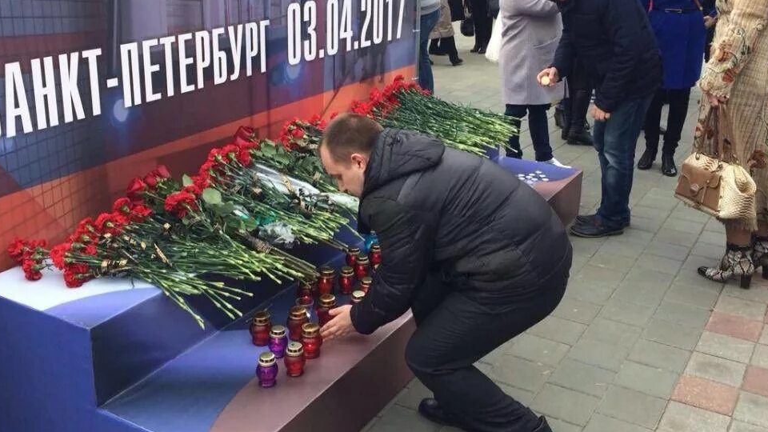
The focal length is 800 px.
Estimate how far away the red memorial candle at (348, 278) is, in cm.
359.4
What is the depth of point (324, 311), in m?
3.311
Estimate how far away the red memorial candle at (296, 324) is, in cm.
310.9
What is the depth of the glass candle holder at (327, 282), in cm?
348.8
